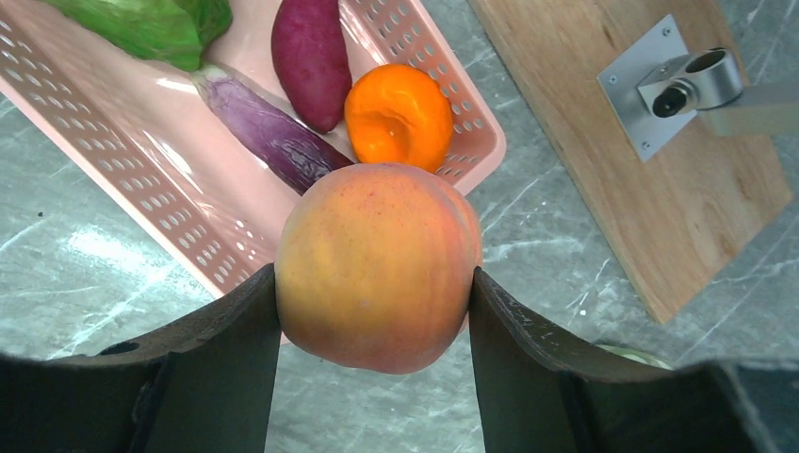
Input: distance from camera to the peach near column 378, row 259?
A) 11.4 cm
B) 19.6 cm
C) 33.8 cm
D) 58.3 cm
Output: A
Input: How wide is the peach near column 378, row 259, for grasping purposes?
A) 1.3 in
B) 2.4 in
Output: B
